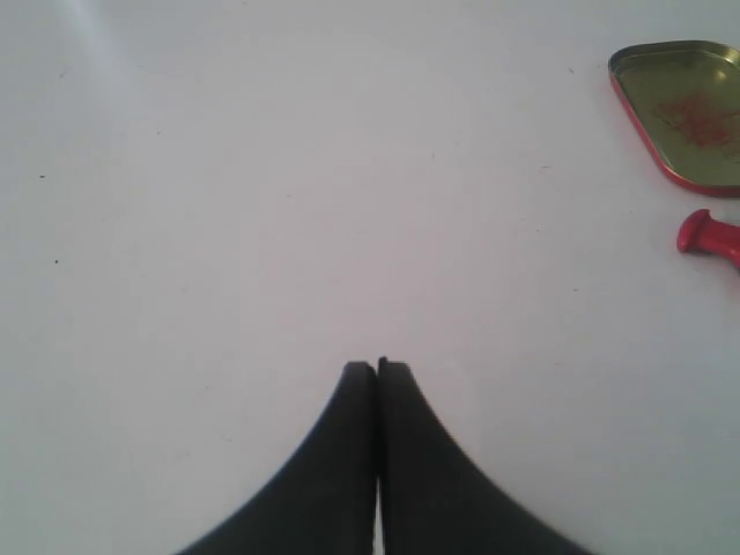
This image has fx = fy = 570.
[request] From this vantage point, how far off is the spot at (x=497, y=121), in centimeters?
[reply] 35.0 centimeters
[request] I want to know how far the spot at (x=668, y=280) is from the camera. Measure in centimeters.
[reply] 26.0 centimeters
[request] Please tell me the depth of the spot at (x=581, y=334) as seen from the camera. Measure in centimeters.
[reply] 24.5 centimeters
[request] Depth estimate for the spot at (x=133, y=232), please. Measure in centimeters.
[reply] 31.0 centimeters
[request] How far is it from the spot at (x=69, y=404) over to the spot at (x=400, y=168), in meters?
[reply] 0.202 meters
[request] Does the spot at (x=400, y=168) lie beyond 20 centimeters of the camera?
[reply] yes
